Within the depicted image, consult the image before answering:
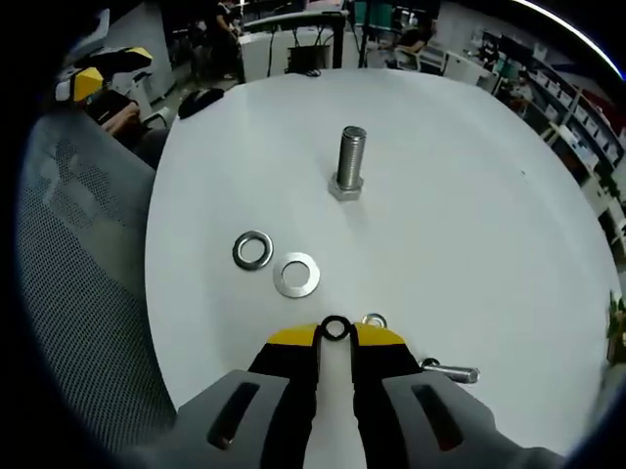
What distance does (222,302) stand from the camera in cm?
14.1

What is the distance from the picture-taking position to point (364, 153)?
22.8 centimetres

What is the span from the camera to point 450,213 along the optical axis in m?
0.189

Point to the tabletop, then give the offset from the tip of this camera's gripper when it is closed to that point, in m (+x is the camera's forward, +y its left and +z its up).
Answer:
(469, 215), offset (0.062, -0.146, 0.075)

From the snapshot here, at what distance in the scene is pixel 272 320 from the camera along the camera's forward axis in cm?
13.6

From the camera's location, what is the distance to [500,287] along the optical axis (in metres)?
0.148

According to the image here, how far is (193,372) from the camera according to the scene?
0.109 m

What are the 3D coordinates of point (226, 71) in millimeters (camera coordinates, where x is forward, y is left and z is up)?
(2429, 1724, 2772)

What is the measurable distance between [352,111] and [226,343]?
33.7 cm

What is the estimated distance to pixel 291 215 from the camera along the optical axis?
182mm

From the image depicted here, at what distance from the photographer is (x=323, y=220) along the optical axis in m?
0.180

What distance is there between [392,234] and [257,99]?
1.141 feet

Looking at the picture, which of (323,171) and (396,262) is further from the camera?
(323,171)

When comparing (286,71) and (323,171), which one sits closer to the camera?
(323,171)

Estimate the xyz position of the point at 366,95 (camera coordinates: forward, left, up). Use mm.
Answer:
(328, -75, 264)

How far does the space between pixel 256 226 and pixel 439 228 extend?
0.170 meters

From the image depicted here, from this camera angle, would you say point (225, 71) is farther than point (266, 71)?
Yes

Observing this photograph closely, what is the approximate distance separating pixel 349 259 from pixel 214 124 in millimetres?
309
